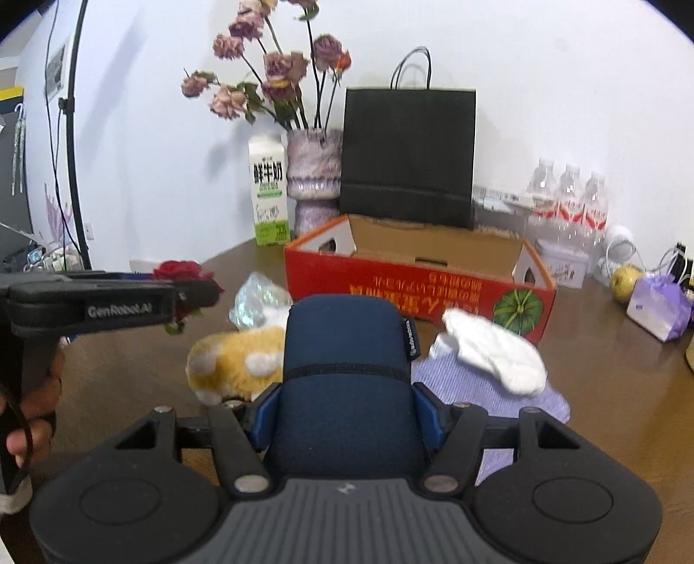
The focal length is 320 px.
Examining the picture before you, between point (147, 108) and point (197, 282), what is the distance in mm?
1068

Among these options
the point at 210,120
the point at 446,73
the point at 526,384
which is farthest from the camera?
the point at 210,120

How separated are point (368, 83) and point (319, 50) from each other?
0.649 feet

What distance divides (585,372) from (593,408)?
0.204 feet

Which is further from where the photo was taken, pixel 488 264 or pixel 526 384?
pixel 488 264

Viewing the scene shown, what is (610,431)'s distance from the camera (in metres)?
0.206

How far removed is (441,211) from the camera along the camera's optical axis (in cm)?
55.5

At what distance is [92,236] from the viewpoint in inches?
45.57

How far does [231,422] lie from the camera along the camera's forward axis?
0.082m

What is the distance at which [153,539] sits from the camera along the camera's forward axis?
3.5cm

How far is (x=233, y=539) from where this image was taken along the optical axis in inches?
1.55

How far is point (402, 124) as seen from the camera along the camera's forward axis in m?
0.512

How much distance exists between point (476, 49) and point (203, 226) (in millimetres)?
893

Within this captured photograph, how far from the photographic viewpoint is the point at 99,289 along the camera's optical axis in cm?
10.4

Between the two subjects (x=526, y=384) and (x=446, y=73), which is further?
(x=446, y=73)

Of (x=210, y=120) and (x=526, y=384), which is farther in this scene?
(x=210, y=120)

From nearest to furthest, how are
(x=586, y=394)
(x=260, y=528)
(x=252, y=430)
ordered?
(x=260, y=528) → (x=252, y=430) → (x=586, y=394)

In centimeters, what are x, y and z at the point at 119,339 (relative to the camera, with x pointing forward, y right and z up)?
(33.3, -29.0, -3.4)

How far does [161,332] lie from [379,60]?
680mm

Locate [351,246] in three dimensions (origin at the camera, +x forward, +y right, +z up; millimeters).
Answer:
(588, 6, 123)

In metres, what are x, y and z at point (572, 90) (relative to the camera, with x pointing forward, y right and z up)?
(0.426, 0.470, 0.466)

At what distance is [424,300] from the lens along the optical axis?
35.9 cm

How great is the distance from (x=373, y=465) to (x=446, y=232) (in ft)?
1.653
